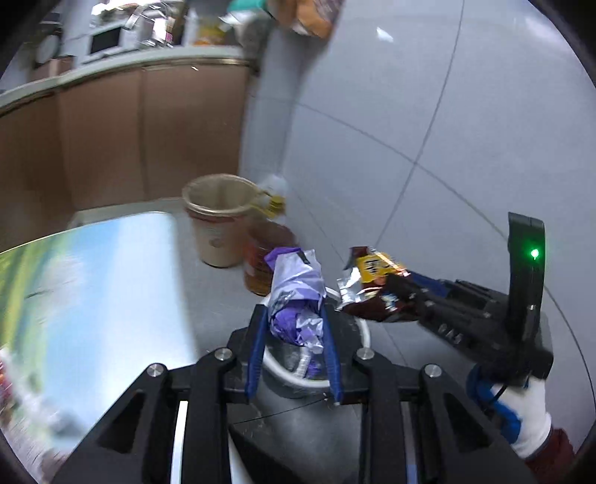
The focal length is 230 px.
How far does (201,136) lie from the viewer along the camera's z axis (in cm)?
83.6

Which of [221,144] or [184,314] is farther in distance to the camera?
[221,144]

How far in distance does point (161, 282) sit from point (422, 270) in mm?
387

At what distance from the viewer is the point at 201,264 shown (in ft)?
2.754

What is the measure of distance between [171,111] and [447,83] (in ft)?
3.059

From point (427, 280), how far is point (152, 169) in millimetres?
1072

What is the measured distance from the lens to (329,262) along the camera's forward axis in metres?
0.629

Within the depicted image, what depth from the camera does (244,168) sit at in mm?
912

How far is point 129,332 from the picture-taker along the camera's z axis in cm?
17.5

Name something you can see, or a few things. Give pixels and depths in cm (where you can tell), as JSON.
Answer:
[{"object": "amber bottle", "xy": [260, 257]}, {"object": "packet", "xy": [372, 275], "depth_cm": 22.2}, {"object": "crumpled purple wrapper", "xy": [296, 294], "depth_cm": 11.9}, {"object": "black liner", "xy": [287, 356]}, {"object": "beige paper cup", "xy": [219, 223], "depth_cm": 68.6}, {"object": "tiled wall", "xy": [447, 130], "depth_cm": 25.5}]

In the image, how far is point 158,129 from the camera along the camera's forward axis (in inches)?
28.65

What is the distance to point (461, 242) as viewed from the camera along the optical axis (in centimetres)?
27.0

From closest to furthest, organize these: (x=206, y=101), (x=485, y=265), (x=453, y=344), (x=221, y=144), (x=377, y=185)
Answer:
(x=453, y=344) < (x=485, y=265) < (x=377, y=185) < (x=206, y=101) < (x=221, y=144)

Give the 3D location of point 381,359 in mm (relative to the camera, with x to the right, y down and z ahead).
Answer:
(32, 40, 73)

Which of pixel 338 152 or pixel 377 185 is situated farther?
pixel 338 152

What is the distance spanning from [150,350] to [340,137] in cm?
56.5

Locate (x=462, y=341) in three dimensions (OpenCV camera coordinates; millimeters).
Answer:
(111, 61, 113)

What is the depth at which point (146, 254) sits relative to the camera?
250mm
